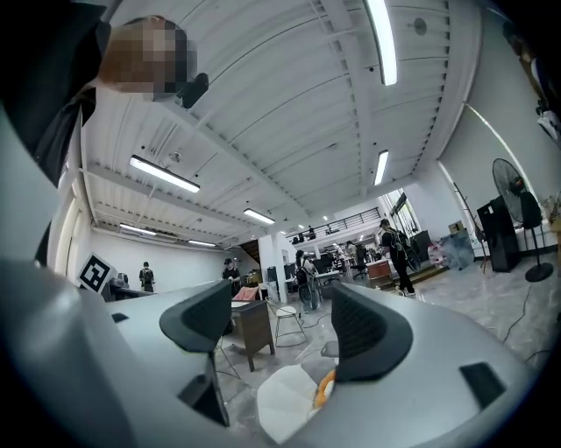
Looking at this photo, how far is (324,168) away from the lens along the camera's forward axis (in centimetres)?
247.3

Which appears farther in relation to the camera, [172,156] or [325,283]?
[325,283]

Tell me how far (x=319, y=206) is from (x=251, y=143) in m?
2.976

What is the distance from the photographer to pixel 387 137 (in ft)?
5.896

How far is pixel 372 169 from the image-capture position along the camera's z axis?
2637mm

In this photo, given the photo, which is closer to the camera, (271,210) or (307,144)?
(307,144)

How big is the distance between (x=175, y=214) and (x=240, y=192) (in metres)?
2.080

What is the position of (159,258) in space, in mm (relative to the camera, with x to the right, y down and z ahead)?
(-4420, 1408, 3717)

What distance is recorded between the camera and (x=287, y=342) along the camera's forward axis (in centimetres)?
150.0

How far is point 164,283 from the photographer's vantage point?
3539mm

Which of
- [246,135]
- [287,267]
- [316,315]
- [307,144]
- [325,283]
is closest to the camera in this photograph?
[246,135]

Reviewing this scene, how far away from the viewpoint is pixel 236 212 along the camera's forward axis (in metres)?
3.512

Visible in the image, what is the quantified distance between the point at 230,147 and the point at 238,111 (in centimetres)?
52.5

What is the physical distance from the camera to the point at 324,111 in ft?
4.591

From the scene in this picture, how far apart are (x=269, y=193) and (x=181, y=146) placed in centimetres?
194.1

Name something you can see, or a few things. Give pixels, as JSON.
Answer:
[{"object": "floor cushion", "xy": [282, 400]}, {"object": "orange pillow", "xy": [326, 387]}]

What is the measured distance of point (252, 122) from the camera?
1421 millimetres

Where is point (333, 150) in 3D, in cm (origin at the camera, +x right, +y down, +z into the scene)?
(89.4, -120.8, 204.8)
